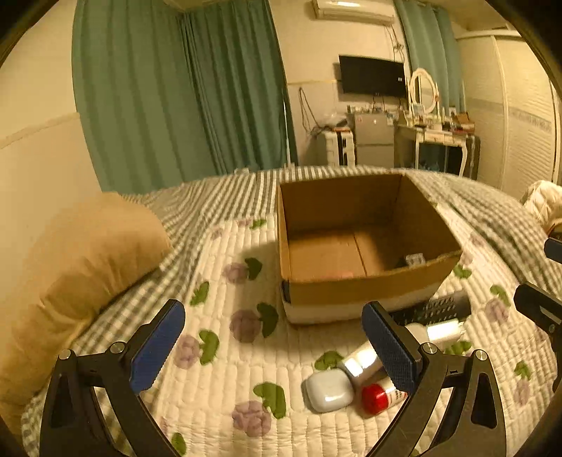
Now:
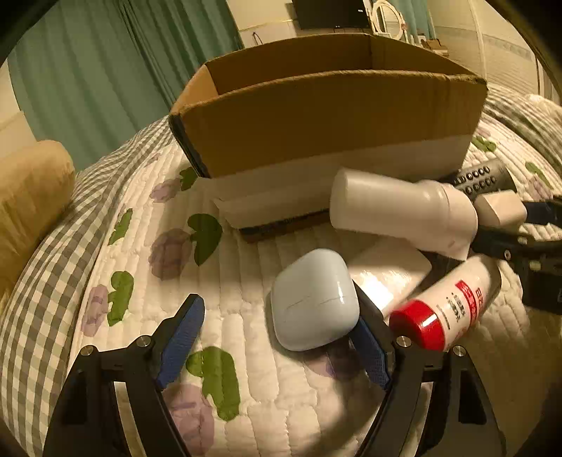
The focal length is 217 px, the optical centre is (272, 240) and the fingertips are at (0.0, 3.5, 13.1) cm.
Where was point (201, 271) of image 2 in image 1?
[266, 341]
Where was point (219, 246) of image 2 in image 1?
[276, 327]
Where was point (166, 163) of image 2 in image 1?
[230, 244]
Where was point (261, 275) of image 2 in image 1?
[299, 348]
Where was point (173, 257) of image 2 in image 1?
[247, 328]
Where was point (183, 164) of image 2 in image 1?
[246, 252]
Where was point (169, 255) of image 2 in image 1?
[244, 327]
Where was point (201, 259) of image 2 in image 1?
[266, 334]
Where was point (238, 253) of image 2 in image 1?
[287, 333]
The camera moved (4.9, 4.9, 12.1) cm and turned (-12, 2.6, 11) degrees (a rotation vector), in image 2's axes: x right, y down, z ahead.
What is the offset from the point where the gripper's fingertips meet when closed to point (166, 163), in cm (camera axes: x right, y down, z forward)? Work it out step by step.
Same point in image 1: (230, 244)
Lens distortion: too large to triangulate
Depth by eye ~ 26.4 cm
Right of the camera ~ -14.9 cm
Down from the camera ~ -10.8 cm
From the fingertips = (right, down, depth) - fingertips = (-14.9, -10.8, 26.4) - (0.0, 3.5, 13.1) = (-14.9, -14.3, 13.3) cm
Between the fingers? no
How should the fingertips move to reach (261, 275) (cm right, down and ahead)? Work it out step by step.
Same point in image 1: (299, 348)
Lens distortion: too large to triangulate
Depth by eye ~ 13.7 cm
Right of the camera = (x - centre x) * depth / focal length = (261 - 272) * 13.7 / 217 = -0.7 cm
Down from the camera = (y - centre y) * depth / focal length = (275 - 240) * 13.7 / 217 = 2.2 cm
From the fingertips = (right, down, depth) - fingertips = (-0.7, 2.2, 13.7) - (0.0, 3.5, 13.1) = (-0.7, -1.3, 0.6) cm
Between the fingers? maybe
